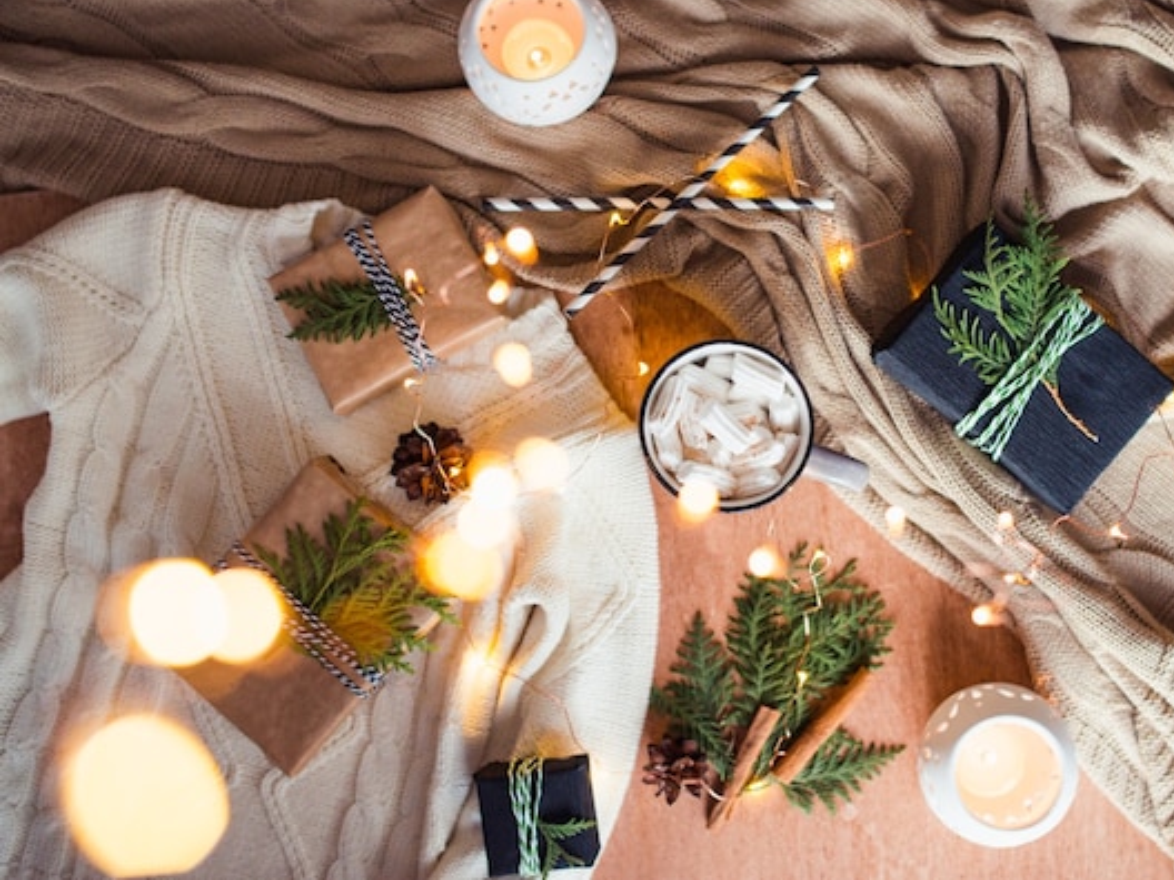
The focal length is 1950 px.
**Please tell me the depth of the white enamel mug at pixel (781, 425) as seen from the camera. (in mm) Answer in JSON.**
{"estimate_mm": 1043}

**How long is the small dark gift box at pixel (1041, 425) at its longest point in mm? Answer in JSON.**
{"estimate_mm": 142}

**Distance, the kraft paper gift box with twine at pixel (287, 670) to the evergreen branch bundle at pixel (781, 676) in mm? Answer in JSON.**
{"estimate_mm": 268}

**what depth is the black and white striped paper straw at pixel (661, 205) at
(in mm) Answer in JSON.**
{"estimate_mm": 1086}

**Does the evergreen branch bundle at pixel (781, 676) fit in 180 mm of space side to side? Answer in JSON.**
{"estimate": true}

